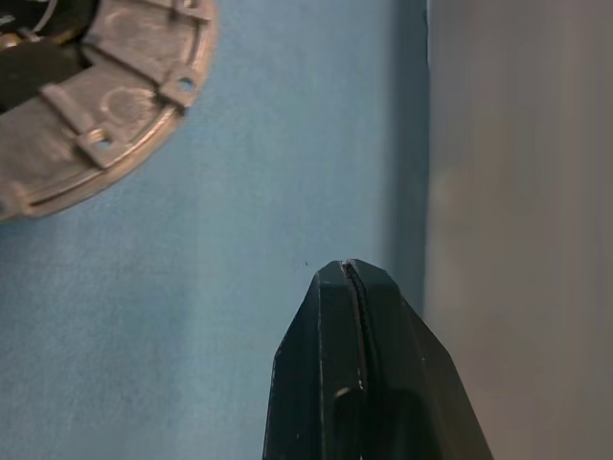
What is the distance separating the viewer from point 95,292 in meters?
0.157

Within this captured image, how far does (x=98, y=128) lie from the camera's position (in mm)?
89

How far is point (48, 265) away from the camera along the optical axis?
144 millimetres

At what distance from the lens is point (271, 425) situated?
6.1 centimetres

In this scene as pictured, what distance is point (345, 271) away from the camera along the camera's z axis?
8.7cm

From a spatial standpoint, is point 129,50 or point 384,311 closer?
point 384,311

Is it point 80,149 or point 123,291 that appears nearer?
point 80,149

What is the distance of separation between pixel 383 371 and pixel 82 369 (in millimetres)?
140

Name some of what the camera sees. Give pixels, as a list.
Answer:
- grey wall [518,192]

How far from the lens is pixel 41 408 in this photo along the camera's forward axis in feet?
0.460

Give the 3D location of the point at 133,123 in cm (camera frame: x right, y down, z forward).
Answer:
(-4.1, -2.7, 9.3)

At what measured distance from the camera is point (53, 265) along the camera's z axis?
0.476 feet

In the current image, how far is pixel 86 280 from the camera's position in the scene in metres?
0.154

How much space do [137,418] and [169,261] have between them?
0.236ft

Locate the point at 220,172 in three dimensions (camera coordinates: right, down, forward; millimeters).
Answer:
(-46, -33, 215)

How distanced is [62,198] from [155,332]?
108mm

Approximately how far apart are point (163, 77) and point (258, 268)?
149 millimetres

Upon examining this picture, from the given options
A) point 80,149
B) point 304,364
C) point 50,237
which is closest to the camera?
point 304,364
